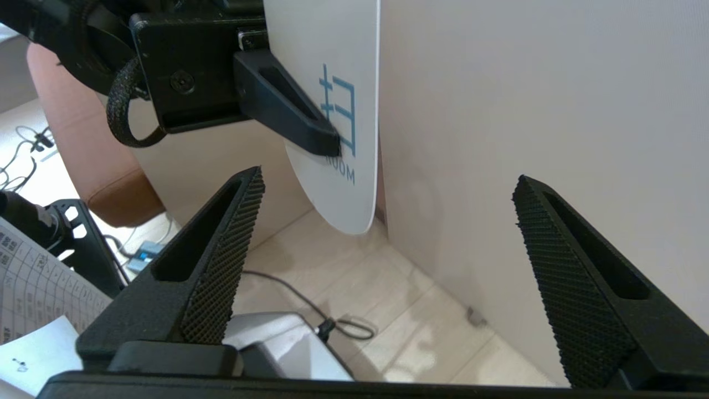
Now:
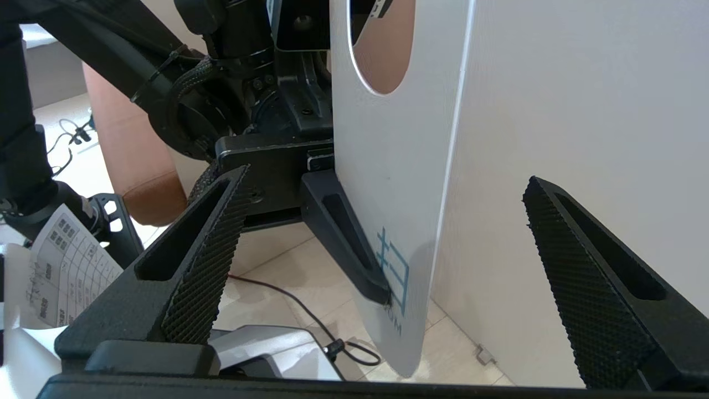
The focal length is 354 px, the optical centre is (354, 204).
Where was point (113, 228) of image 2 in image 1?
[76, 235]
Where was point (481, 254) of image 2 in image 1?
[462, 218]
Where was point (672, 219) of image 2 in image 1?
[642, 162]
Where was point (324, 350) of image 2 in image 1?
[316, 331]
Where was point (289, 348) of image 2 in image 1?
[281, 333]
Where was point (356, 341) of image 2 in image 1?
[349, 317]
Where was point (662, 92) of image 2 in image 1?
[623, 29]
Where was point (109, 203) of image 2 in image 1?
[70, 209]
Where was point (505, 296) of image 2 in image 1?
[489, 257]
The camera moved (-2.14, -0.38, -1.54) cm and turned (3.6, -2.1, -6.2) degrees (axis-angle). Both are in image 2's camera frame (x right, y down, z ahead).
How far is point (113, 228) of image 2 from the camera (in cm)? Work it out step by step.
Same point in image 1: (76, 235)
Lens distortion: small
With the camera's turn undone = (76, 235) rotated by (-3.6, 2.1, 6.2) degrees = (92, 227)
Shift in x = 92 − 113 = -21 px
Pixels from centre = 92 − 354 = -262 px
Depth = (focal length × move right − pixels from centre × move ahead) ÷ shift = (354 × (-2.14) − (-262) × (-1.54)) ÷ (-21) = (-757.56 − 403.48) ÷ (-21) = -1161.04 ÷ (-21) = 55.3 cm
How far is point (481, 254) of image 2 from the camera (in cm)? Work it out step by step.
Same point in image 1: (462, 218)
Lens distortion: small
With the camera's turn undone = (462, 218) rotated by (-3.6, 2.1, 6.2) degrees = (474, 253)
Shift in x = 474 − 481 = -7 px, too small to triangulate
Depth by eye ≈ 66.5 cm
